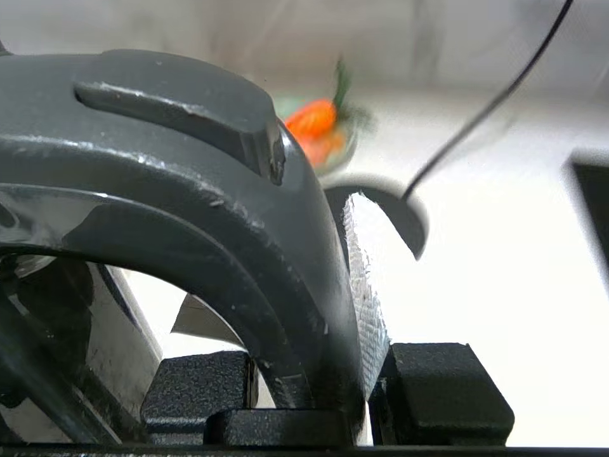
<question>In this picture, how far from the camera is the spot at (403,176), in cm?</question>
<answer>55.0 centimetres</answer>
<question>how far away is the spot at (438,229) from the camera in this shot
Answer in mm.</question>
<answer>482 millimetres</answer>
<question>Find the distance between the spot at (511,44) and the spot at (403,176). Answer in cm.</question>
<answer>18.8 centimetres</answer>
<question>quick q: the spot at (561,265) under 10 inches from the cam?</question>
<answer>no</answer>
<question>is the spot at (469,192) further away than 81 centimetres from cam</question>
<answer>no</answer>
